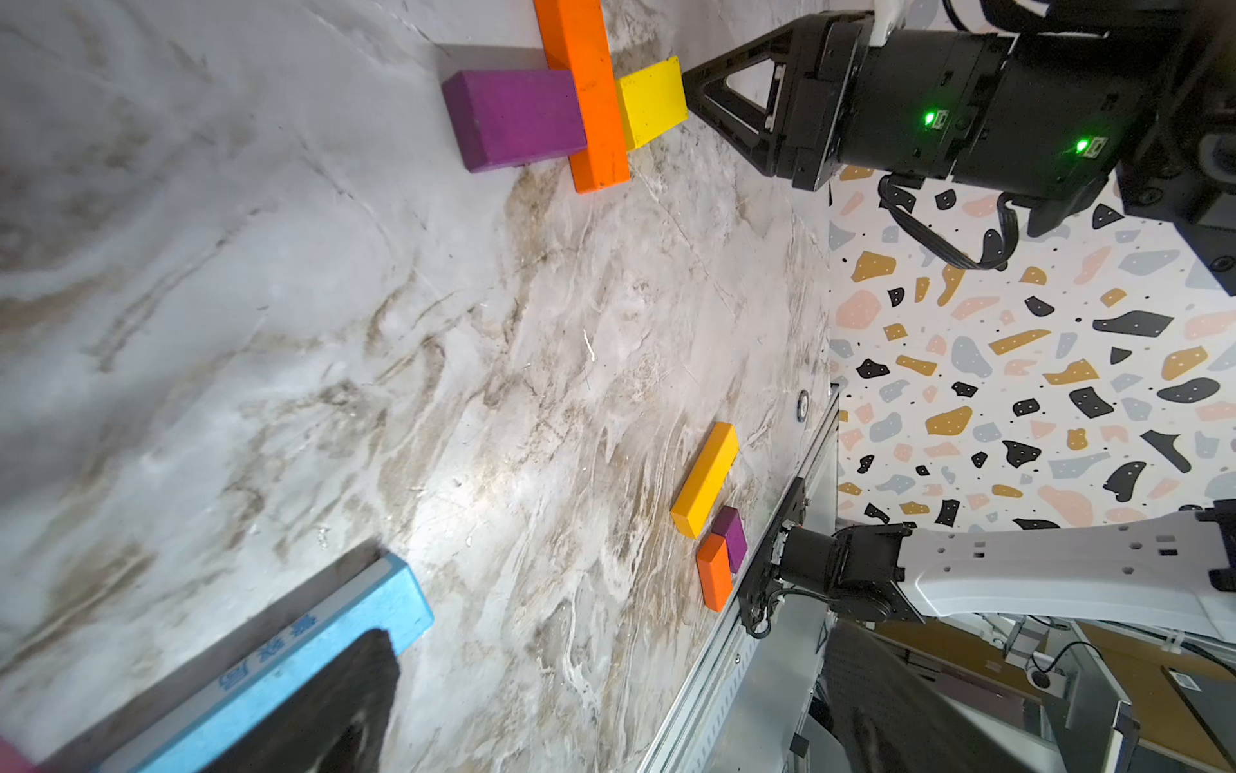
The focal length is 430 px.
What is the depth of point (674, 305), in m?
0.30
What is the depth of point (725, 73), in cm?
24.6
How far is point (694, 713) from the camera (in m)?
0.41
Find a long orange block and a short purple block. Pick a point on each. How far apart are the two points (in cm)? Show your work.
Long orange block: at (714, 556), depth ~ 36.6 cm
Short purple block: at (517, 119), depth ~ 16.9 cm
Offset in the image plane ~ 25.8 cm
Depth offset = 36.6 - 16.9 = 19.7 cm
Distance = sqrt(offset in the image plane**2 + depth offset**2) = sqrt(25.8**2 + 19.7**2) = 32.5 cm
